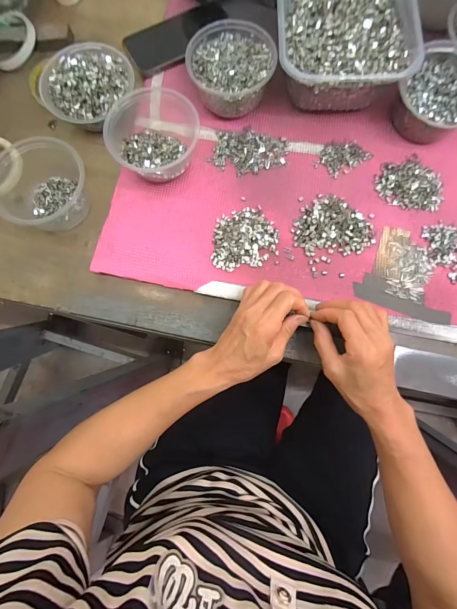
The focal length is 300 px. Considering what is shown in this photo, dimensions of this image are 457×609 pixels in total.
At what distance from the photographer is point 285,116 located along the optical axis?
43.3cm

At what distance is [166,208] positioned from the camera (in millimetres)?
407

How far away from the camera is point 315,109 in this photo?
420 mm

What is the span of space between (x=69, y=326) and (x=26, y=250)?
0.716 m

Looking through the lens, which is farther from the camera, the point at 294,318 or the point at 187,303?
the point at 187,303

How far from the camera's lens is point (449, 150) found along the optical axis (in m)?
0.414

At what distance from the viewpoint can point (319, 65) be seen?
1.227ft

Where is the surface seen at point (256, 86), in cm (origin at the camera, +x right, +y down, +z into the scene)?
(3.6, -27.9, 38.3)

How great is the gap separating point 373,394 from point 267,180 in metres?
0.300

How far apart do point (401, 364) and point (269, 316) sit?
0.194 metres

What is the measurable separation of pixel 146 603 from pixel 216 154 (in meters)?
0.464

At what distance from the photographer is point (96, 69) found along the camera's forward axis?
0.387 meters

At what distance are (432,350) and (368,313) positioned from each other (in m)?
0.123

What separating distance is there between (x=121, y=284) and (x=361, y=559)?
20.92 inches

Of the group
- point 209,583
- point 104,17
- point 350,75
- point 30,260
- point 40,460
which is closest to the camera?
point 209,583

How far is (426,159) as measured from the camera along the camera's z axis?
0.416 m

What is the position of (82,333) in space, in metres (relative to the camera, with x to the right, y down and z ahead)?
(-0.508, 0.102, 1.046)

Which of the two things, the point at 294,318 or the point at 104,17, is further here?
the point at 104,17

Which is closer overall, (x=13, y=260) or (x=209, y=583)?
(x=209, y=583)

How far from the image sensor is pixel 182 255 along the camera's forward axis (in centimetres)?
39.4

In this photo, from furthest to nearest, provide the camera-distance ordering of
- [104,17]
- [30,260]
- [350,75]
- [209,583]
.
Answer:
[104,17], [30,260], [350,75], [209,583]

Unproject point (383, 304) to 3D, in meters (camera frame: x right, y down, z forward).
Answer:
(0.196, 0.000, 0.381)

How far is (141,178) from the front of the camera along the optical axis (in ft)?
1.347
